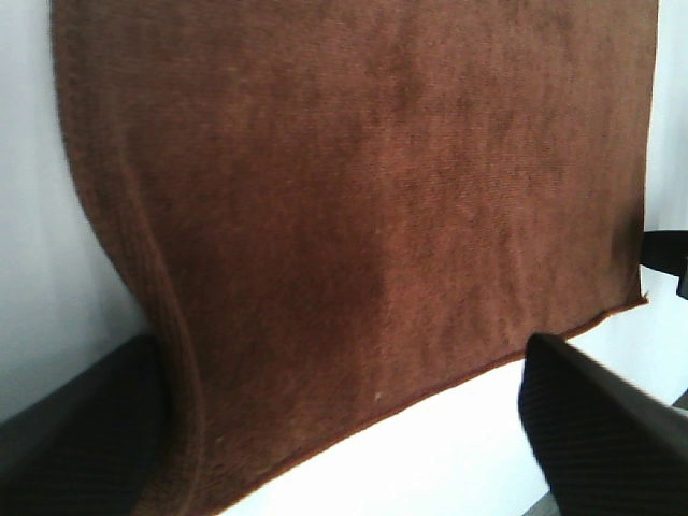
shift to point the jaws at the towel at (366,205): 1 cm to the right and 2 cm up
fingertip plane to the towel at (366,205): 5 cm
